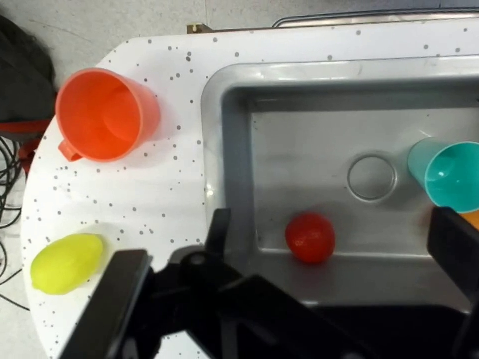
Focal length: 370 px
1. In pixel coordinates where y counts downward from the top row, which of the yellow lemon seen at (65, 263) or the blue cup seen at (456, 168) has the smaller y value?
The blue cup
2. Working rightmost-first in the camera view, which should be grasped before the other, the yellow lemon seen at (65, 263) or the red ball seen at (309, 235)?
The red ball
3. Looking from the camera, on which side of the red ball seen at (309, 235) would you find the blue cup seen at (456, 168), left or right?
Right
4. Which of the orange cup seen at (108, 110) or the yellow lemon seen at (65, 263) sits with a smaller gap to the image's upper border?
The orange cup
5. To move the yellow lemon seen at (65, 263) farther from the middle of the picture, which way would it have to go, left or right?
Left
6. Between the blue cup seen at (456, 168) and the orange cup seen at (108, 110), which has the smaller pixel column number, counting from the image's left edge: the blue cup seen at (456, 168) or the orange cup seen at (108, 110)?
The orange cup
